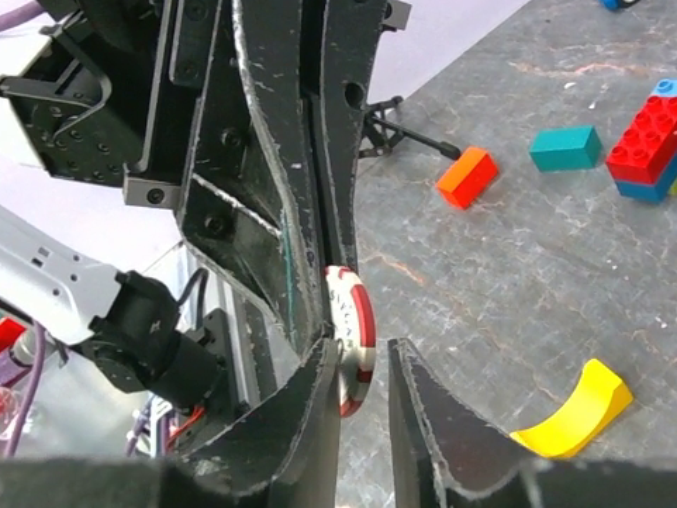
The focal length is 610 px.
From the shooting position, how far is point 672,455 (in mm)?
322

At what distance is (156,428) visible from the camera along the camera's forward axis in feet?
2.071

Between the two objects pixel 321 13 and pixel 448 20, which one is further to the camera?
pixel 448 20

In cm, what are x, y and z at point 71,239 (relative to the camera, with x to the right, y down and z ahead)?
(-35.7, -1.8, 83.3)

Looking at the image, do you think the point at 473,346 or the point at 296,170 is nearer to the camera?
the point at 296,170

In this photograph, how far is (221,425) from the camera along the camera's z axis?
0.557 metres

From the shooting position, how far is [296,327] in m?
0.167

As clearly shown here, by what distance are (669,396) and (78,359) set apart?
74.6 centimetres

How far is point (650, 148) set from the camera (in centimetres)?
40.3

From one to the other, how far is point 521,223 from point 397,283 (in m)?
0.122

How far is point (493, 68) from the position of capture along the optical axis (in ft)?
2.197

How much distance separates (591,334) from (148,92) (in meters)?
0.308

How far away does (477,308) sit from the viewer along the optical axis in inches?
18.62

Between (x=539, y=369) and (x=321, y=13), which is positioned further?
(x=539, y=369)

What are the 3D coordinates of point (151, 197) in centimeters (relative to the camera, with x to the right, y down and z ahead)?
(-6.5, -1.9, 21.6)

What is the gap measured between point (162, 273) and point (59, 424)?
228 millimetres

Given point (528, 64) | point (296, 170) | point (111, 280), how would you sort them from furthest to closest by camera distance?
point (528, 64)
point (111, 280)
point (296, 170)

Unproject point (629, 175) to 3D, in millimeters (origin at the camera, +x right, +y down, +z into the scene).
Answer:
(204, -55, 415)

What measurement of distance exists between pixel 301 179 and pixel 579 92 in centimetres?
47.0

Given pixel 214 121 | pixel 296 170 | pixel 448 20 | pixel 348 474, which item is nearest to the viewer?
pixel 296 170

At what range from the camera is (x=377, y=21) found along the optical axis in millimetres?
193

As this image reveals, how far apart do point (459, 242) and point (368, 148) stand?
0.204 metres

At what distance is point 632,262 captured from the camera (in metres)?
0.411
